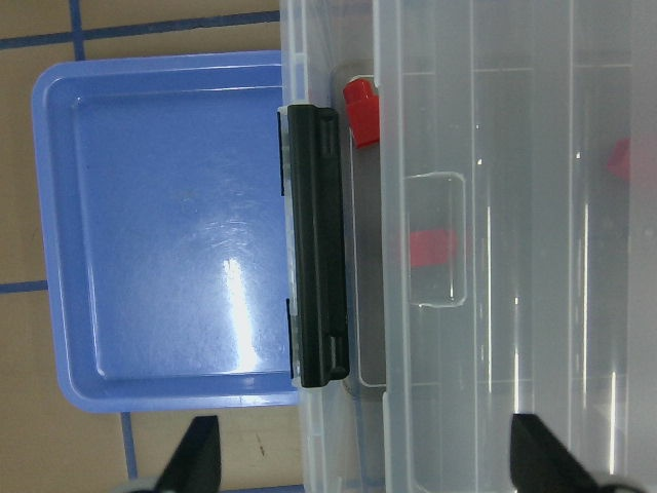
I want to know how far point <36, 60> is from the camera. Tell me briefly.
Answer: The range from the camera to point <36, 60> is 46.3cm.
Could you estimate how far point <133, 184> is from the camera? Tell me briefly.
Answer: Point <133, 184> lies at roughly 46.8cm from the camera.
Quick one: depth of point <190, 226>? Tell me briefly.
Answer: The distance between the lens and point <190, 226> is 47.1cm.
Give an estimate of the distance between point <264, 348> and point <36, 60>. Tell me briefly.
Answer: As the crow flies, point <264, 348> to point <36, 60> is 36.2cm.
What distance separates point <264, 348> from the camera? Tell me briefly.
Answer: The distance from the camera to point <264, 348> is 48.0cm.
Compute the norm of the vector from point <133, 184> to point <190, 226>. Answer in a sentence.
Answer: A straight line from point <133, 184> to point <190, 226> would be 6.9cm long.
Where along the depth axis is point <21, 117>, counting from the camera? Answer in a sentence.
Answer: The distance between the camera and point <21, 117> comes out to 46.7cm.
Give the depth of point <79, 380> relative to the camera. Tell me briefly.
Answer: Point <79, 380> has a depth from the camera of 46.3cm.
